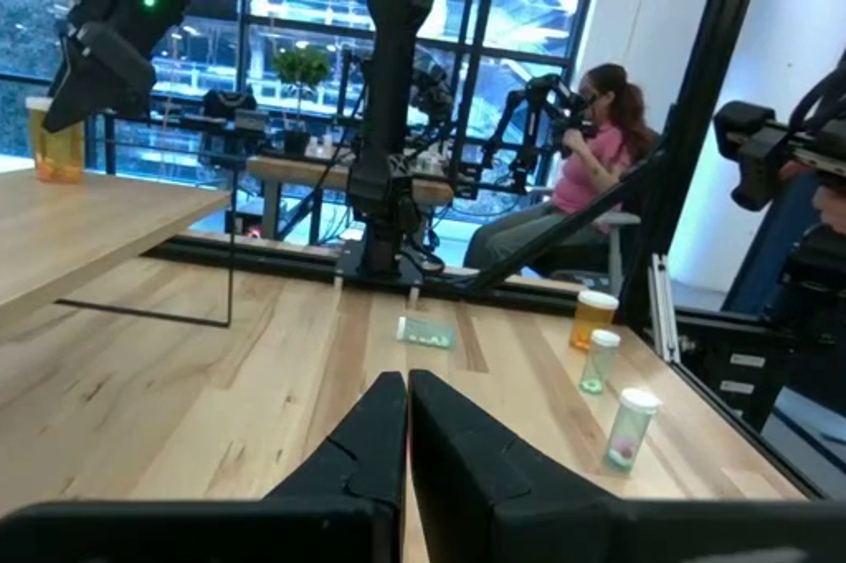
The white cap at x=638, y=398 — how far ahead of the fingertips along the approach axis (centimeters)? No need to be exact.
26 centimeters.
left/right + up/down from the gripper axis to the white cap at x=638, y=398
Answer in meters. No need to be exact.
Right by 0.21 meters and down by 0.15 meters.
